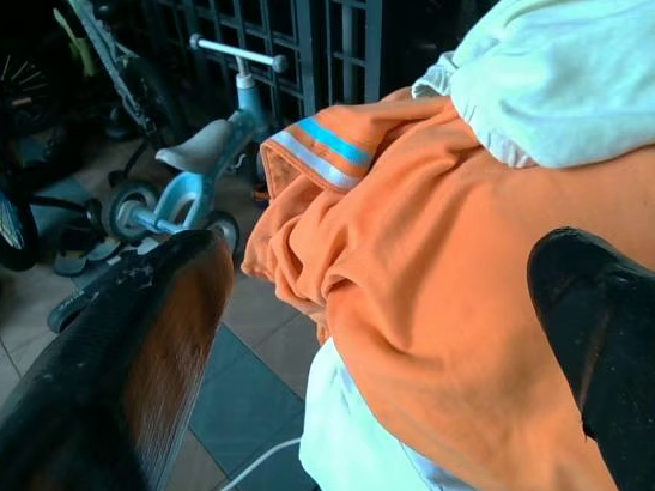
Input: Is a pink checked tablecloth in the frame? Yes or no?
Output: no
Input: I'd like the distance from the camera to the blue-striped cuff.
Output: 27.4 cm
